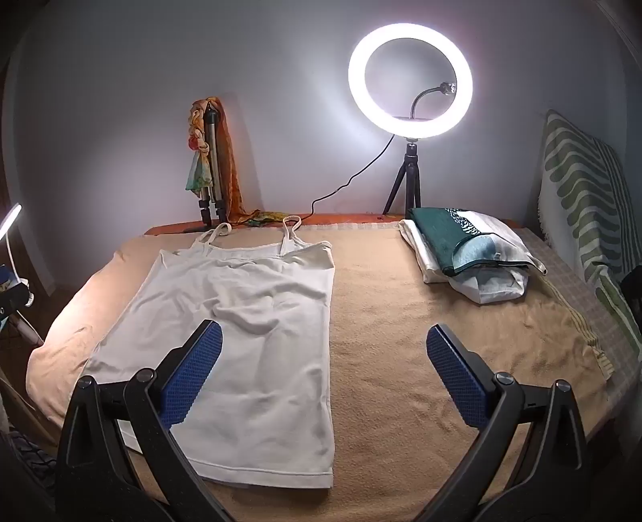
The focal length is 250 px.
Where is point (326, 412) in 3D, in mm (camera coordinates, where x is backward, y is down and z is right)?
(-206, 157, 4)

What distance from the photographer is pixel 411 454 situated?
6.53 inches

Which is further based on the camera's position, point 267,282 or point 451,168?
point 451,168

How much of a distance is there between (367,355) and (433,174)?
1.719 ft

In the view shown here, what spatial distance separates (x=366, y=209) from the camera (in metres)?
0.648

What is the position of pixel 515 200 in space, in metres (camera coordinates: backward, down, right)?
(-0.614, -0.171, 0.631)

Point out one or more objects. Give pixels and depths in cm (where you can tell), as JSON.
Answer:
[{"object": "striped cushion", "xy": [582, 192]}, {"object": "scarf-draped tripod", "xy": [213, 160], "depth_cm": 52.3}, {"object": "bare blanket", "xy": [401, 361], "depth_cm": 26.5}]

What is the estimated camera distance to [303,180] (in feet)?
2.002

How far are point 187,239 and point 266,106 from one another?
38.1cm

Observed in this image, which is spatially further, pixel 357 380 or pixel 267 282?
pixel 267 282

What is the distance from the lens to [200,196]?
0.572m

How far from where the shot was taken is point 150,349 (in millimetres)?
266

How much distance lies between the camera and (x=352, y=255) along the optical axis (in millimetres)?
464

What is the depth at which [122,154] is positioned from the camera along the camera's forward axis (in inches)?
21.16

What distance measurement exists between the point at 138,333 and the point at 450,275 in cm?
49.2

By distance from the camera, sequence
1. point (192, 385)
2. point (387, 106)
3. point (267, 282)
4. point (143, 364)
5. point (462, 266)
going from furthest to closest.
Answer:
1. point (387, 106)
2. point (267, 282)
3. point (462, 266)
4. point (143, 364)
5. point (192, 385)

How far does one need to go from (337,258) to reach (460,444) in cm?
36.7

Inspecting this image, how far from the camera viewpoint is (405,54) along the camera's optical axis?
1.283 ft
